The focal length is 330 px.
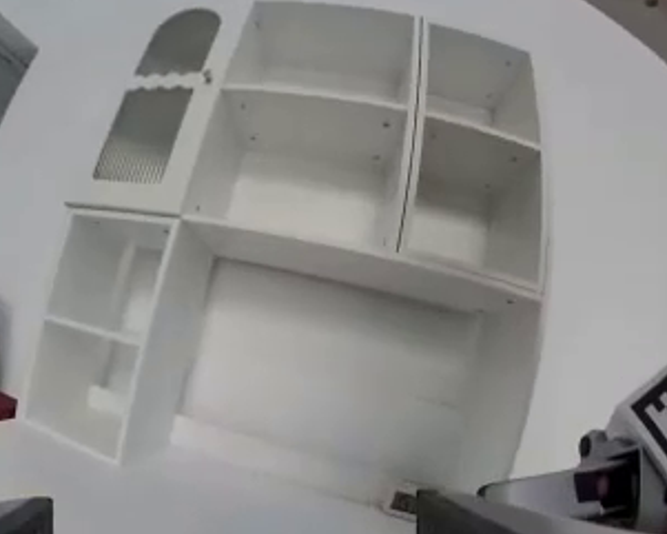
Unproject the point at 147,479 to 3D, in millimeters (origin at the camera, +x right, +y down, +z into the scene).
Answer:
(-320, 378, 451)

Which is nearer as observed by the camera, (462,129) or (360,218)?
(462,129)

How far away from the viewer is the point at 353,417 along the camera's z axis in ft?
2.56

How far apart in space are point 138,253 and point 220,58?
55.3 centimetres

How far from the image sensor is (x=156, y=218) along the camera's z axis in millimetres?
592

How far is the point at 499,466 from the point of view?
1.813 ft

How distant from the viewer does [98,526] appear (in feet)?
0.91

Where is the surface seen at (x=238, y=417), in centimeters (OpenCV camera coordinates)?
(-23.4, 38.6, 77.2)

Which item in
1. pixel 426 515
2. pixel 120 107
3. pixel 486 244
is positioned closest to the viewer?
pixel 426 515

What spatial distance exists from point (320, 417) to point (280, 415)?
101 mm

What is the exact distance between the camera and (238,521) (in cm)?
42.6

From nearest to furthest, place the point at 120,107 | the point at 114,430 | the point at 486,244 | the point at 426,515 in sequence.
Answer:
the point at 426,515 < the point at 114,430 < the point at 120,107 < the point at 486,244

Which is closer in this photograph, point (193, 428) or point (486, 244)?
point (193, 428)

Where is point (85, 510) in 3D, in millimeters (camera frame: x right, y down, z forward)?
(-330, 332, 293)

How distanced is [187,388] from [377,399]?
0.50 m

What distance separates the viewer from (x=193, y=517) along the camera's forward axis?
394 millimetres

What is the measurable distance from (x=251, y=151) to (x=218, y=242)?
34.3 cm

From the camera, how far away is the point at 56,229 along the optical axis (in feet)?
3.10

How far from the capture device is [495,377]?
68.9cm

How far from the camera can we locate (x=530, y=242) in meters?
0.68

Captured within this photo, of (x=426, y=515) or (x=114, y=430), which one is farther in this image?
(x=114, y=430)

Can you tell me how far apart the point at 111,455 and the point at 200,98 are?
2.503ft

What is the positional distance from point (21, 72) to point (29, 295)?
1.89 metres
